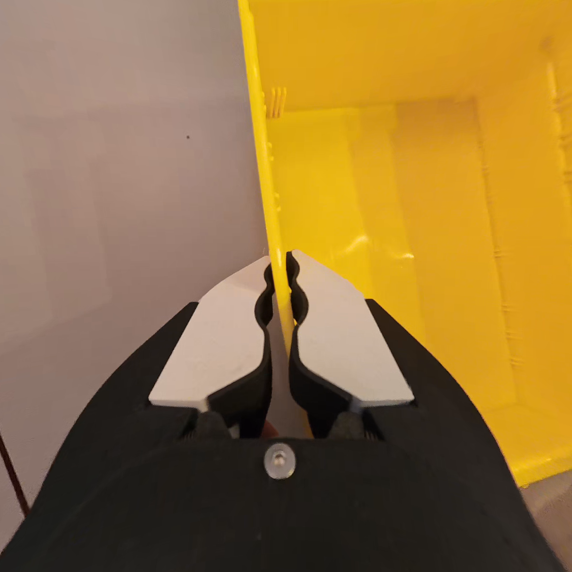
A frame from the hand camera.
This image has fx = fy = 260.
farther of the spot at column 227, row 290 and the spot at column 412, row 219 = The spot at column 412, row 219.
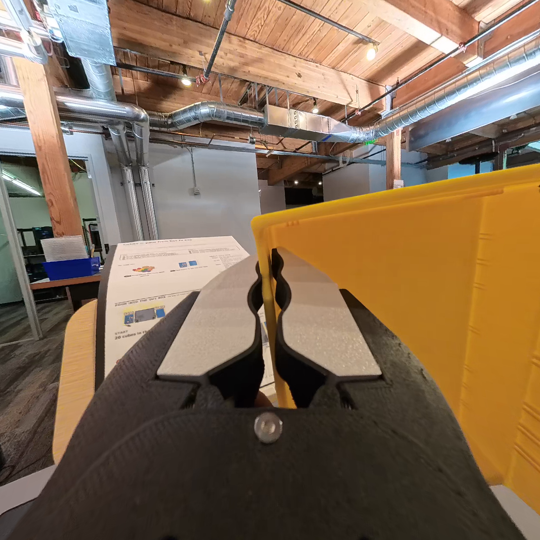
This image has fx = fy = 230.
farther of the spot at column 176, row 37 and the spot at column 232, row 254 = The spot at column 176, row 37.
